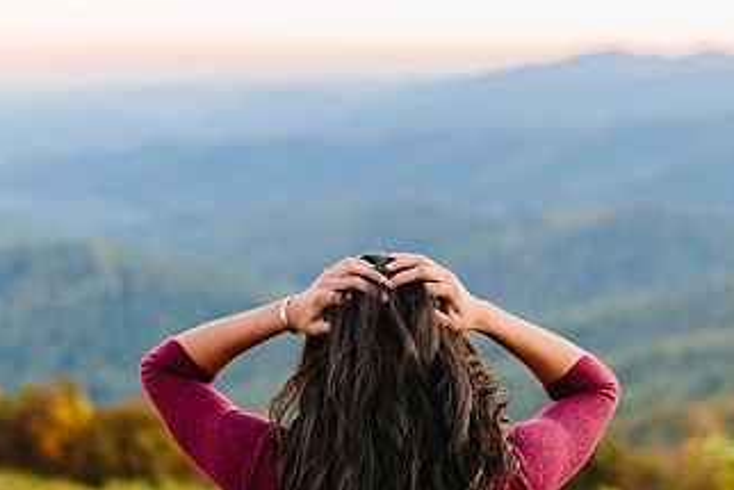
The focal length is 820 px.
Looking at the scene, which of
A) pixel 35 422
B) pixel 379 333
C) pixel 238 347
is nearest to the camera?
pixel 379 333

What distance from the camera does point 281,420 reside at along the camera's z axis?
207cm

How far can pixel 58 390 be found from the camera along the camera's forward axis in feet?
83.2

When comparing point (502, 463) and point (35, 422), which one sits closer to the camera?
point (502, 463)

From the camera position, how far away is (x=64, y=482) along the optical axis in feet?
62.5

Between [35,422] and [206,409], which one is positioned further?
[35,422]

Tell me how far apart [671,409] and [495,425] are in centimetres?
7193

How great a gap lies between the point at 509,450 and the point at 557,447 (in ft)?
0.69

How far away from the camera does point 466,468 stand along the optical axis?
5.88ft

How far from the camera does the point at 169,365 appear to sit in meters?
2.22

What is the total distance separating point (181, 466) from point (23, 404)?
4.95 meters

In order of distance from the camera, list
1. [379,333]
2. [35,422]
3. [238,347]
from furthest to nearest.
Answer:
1. [35,422]
2. [238,347]
3. [379,333]

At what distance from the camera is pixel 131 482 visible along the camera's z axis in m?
19.7

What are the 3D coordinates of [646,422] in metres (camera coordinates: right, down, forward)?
(22.17, 14.19, 63.32)

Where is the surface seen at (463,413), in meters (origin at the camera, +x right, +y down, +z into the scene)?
(0.21, 0.37, 1.77)

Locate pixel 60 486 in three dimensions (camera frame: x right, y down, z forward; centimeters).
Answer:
(-604, 483, 1664)

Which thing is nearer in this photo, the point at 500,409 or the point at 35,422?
the point at 500,409

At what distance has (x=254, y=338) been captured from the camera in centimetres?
221

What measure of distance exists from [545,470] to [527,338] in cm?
35

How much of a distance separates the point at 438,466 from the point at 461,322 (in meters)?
0.33

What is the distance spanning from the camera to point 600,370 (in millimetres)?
2225

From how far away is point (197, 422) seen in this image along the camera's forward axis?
2.08 metres

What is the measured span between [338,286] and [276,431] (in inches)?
15.2
